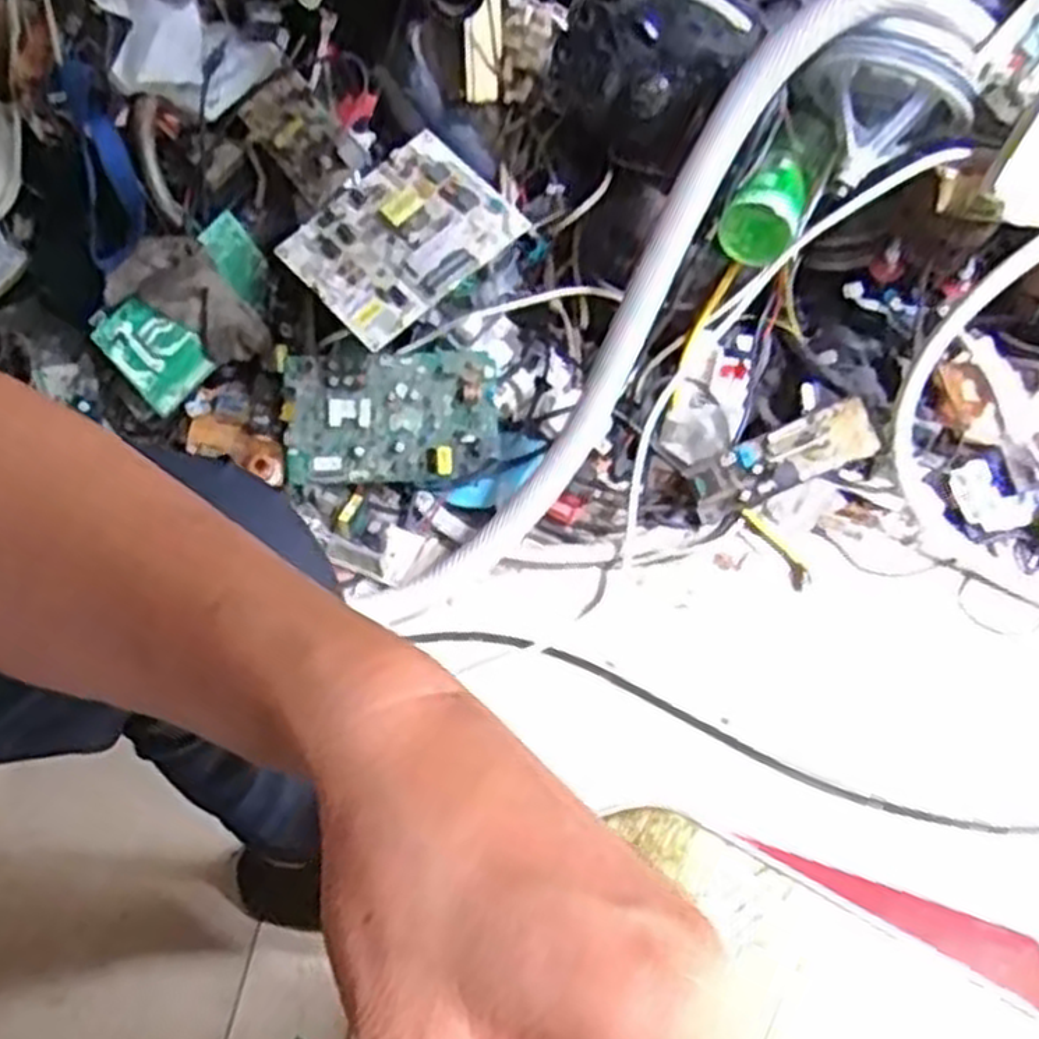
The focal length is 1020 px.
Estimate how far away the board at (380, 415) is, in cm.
100.2
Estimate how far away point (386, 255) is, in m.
0.96
